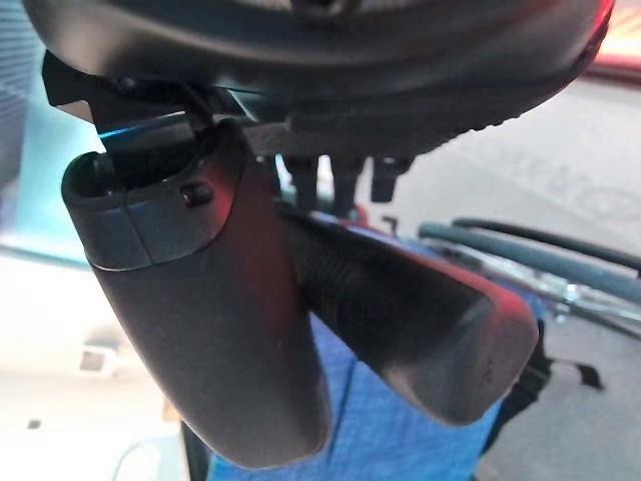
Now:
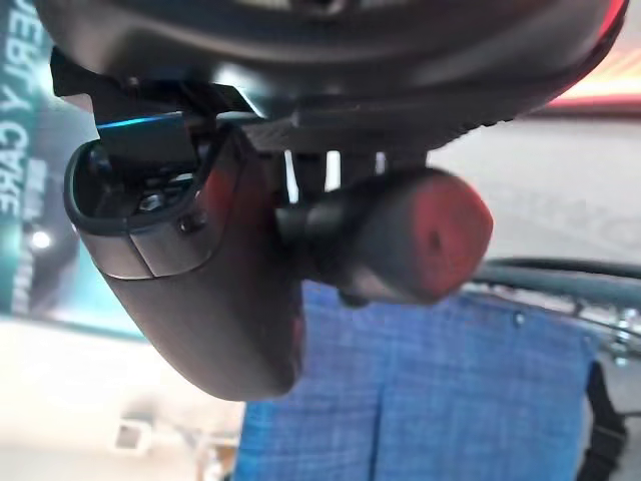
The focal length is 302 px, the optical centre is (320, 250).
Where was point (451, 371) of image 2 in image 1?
hidden
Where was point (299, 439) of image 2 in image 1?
hidden
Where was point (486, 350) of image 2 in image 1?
hidden
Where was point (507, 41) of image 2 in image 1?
on the gripper
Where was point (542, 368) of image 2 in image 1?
hidden
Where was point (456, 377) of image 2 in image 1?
hidden
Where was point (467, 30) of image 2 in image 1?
on the gripper
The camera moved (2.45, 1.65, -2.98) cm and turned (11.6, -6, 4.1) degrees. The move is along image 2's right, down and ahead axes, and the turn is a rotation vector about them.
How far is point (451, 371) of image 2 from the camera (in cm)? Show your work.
Match in image 1: hidden, so can't triangulate
Estimated depth ≈ 26.3 cm
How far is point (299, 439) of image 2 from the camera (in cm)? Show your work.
Match in image 1: hidden, so can't triangulate
Estimated depth ≈ 19.1 cm
